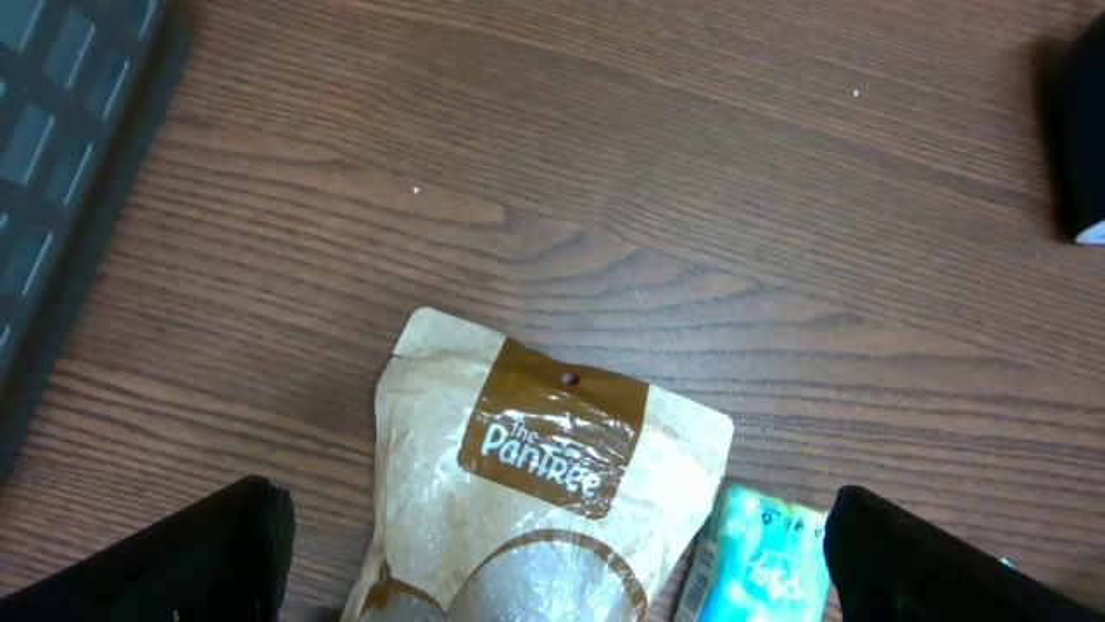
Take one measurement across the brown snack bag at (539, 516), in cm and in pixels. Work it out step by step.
Actual span ≈ 13.5 cm
Edges: (376, 462), (676, 562)
Span in pixels = √((676 − 376)² + (562 − 462)²) = 316 px
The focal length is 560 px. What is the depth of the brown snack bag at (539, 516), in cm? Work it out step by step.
Distance = focal length × actual span / span in pixels = 560 × 13.5 / 316 = 23.9 cm
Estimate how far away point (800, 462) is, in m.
0.267
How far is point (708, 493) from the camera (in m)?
0.244
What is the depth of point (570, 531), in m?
0.234
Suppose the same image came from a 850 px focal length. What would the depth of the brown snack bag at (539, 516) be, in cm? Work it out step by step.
Distance = focal length × actual span / span in pixels = 850 × 13.5 / 316 = 36.3 cm
